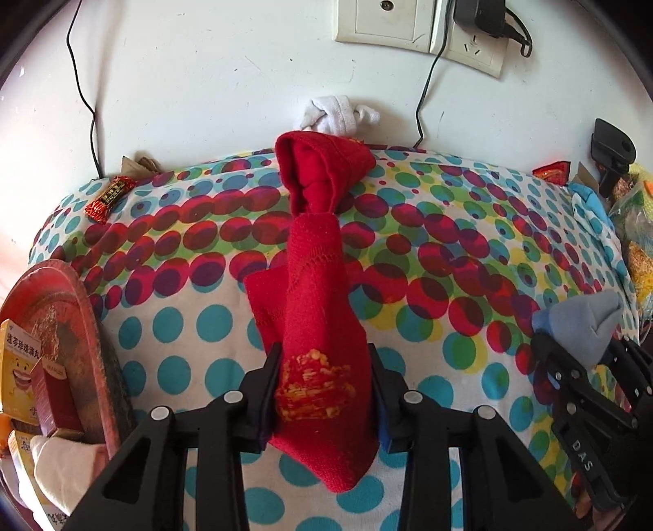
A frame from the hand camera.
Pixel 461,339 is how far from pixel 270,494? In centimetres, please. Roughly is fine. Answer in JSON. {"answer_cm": 14}
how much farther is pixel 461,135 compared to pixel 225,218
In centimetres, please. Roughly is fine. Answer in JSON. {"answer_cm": 3}
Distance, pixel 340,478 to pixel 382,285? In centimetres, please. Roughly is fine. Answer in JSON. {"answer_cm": 11}
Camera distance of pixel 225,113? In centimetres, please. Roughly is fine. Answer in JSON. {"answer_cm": 19}
